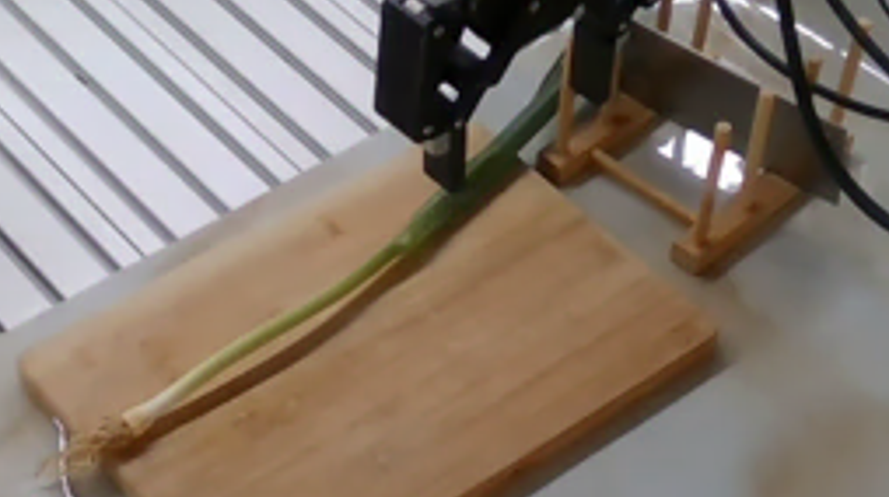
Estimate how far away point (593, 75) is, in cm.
74.9
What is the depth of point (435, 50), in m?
0.646
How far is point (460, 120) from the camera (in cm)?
68.6
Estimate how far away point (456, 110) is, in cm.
68.0
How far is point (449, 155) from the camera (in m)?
0.707
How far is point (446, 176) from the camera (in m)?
0.714
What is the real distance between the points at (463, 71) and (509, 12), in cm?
3.1
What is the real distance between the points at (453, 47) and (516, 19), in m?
0.032
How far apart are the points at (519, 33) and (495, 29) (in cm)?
1.0
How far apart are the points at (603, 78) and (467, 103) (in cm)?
9.2
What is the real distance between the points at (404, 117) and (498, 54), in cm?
4.7
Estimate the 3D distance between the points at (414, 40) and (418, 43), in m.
0.002
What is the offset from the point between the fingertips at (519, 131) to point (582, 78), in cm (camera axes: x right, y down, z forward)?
3.0, -2.7, 1.2
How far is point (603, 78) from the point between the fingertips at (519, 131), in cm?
4.5
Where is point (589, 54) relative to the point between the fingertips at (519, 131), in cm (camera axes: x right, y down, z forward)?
3.2, -3.5, -0.1
